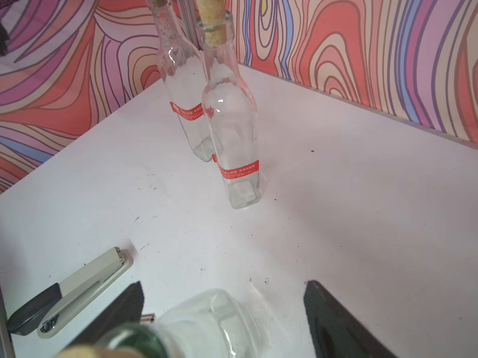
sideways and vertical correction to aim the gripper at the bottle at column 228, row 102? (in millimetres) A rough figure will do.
1 to the right and 62 up
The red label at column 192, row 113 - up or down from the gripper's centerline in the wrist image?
up
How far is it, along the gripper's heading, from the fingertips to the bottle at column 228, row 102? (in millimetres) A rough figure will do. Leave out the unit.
149
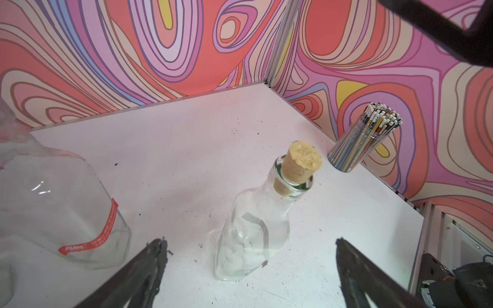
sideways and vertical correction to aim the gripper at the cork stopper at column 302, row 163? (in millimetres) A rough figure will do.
33 to the right and 35 up
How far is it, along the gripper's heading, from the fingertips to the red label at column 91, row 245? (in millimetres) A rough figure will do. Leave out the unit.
61
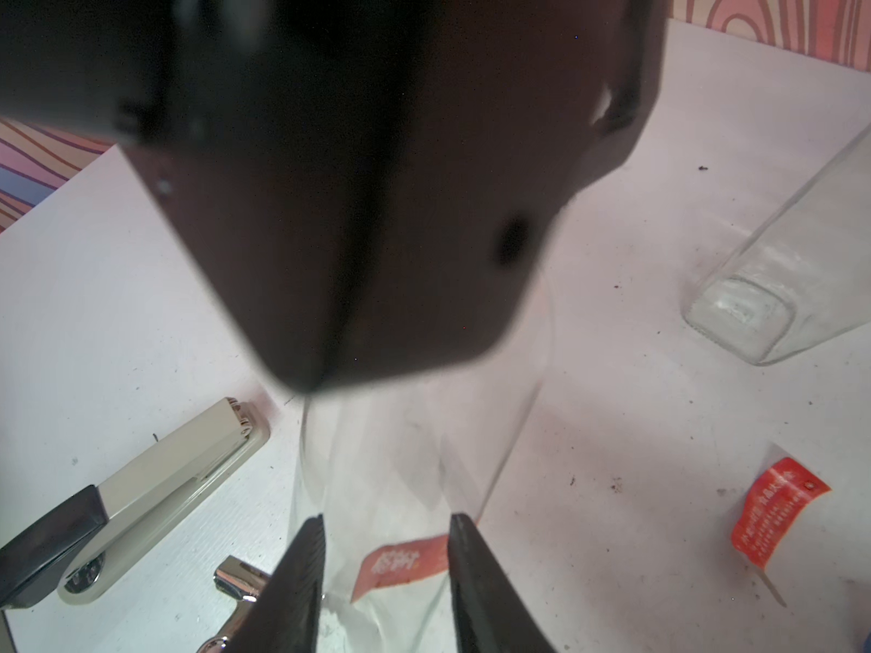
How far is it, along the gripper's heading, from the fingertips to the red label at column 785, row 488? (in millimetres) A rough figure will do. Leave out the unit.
78
